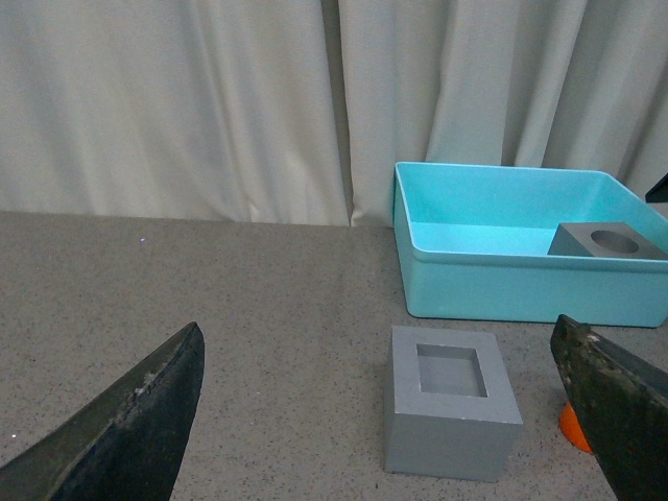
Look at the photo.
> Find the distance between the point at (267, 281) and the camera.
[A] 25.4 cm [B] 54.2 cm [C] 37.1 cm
[B]
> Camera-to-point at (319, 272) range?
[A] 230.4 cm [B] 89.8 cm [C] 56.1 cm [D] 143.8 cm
[C]
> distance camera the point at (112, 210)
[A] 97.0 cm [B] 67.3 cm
[B]
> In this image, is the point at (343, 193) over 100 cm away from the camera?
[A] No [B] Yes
[A]
